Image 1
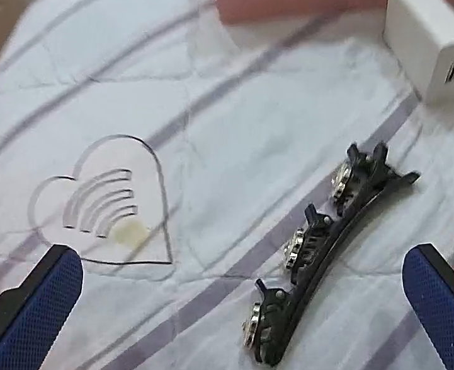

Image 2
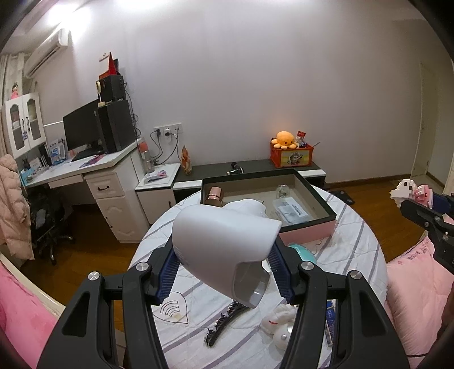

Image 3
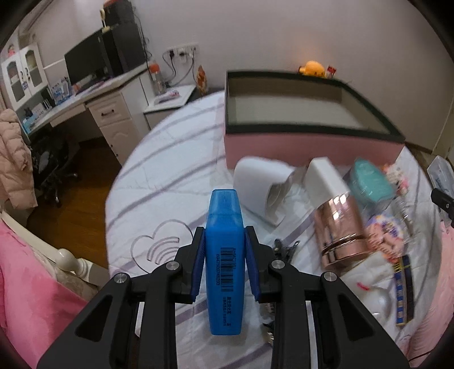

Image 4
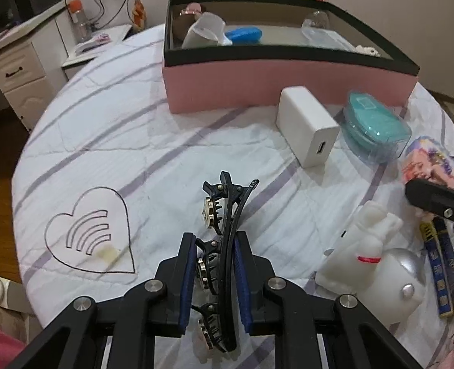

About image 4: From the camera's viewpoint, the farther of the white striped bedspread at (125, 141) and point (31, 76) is point (31, 76).
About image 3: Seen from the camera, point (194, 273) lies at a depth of 7 centimetres.
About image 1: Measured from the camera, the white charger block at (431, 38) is 14 centimetres away.
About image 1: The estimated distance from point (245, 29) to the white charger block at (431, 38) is 10 centimetres.
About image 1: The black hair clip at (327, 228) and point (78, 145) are 12 centimetres apart.
